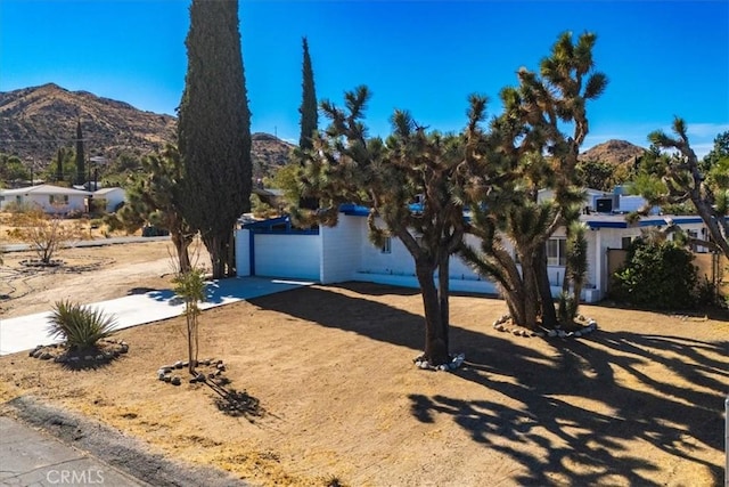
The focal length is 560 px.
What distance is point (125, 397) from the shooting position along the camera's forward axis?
8320mm

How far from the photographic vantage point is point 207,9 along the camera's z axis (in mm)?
18969

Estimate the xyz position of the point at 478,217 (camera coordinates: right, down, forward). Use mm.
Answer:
(1968, -450, 9688)

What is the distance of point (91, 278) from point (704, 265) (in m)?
19.7

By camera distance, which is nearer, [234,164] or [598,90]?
[598,90]

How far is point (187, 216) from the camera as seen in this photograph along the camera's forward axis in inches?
774

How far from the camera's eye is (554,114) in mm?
10523

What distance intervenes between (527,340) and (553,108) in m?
4.46

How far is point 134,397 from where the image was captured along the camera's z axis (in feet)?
27.3

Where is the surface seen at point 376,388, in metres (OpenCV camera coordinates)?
(0.18, 2.20, 8.56)

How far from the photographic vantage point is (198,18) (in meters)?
19.0

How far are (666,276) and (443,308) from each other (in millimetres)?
7429

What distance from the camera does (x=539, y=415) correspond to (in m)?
7.24

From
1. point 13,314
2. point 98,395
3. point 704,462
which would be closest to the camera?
point 704,462

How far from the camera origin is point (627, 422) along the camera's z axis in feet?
22.6

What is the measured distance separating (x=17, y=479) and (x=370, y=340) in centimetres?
698

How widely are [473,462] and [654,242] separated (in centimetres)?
917

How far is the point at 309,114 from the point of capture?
116 feet

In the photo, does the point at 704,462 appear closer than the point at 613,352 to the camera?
Yes

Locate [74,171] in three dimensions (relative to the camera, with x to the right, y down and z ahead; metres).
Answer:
(-38.48, -9.53, 74.81)

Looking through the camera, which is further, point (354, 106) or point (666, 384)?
point (354, 106)

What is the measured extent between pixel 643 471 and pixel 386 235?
632 centimetres

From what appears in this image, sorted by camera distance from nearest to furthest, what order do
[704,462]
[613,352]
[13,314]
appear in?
[704,462], [613,352], [13,314]
